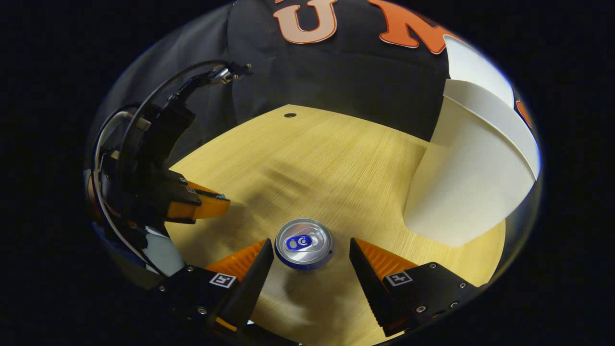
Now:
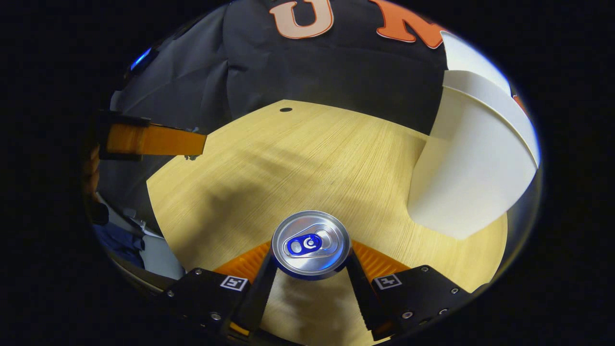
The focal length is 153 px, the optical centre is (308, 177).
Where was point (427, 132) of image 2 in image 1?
[428, 139]
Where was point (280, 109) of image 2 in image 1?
[285, 115]
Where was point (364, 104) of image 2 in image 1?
[367, 111]
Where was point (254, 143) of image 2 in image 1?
[259, 149]
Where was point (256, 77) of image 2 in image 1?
[261, 82]
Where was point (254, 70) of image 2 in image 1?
[259, 75]
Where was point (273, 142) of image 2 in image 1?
[277, 149]
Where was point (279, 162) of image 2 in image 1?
[282, 169]
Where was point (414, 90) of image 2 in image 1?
[417, 97]
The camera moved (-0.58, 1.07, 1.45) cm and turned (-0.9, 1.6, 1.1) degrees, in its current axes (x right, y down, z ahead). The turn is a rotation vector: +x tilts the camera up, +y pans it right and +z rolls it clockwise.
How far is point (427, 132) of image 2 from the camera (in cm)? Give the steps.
In image 1: (428, 139)
Lens distortion: too large to triangulate
Estimated depth: about 38.9 cm
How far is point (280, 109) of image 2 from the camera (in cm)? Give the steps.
In image 1: (285, 115)
Lens distortion: too large to triangulate
Estimated depth: about 52.7 cm
